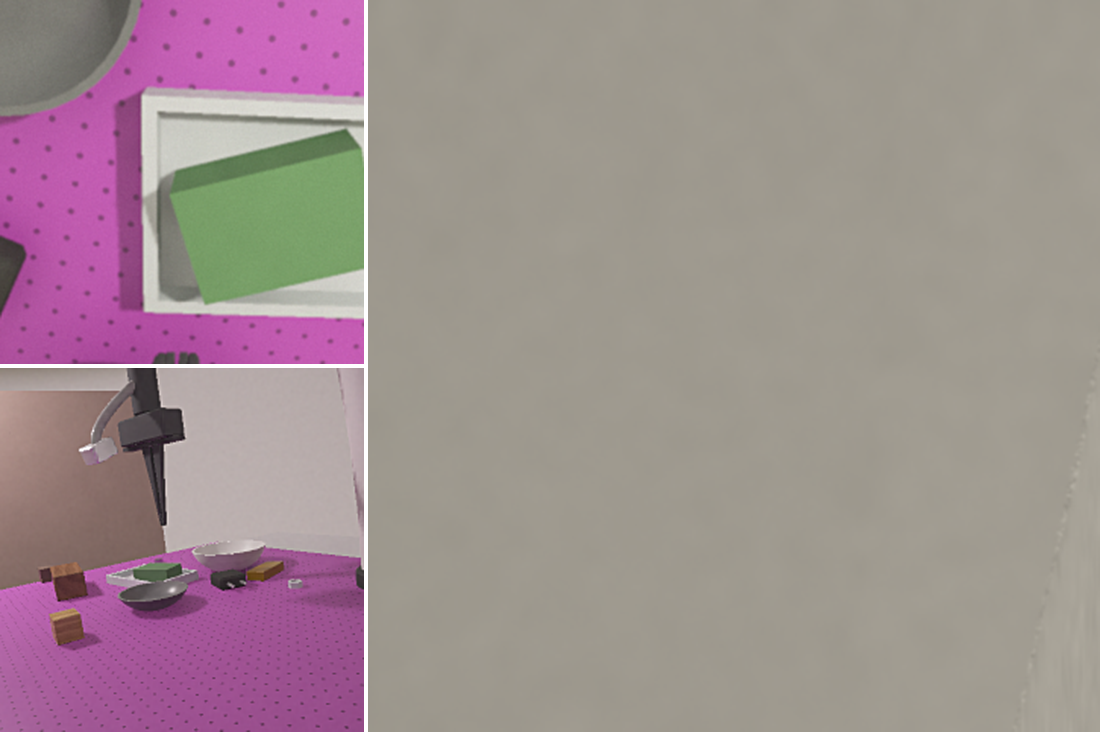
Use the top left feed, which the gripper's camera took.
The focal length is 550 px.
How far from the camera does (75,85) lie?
17.8cm

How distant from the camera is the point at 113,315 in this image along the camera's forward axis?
23.4 cm

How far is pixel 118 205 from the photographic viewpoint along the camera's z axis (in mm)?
215

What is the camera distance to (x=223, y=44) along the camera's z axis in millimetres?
191

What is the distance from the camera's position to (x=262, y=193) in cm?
18.0

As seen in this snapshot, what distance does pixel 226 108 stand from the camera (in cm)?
18.4

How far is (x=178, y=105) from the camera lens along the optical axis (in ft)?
0.608

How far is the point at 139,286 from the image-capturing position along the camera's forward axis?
22.8 centimetres
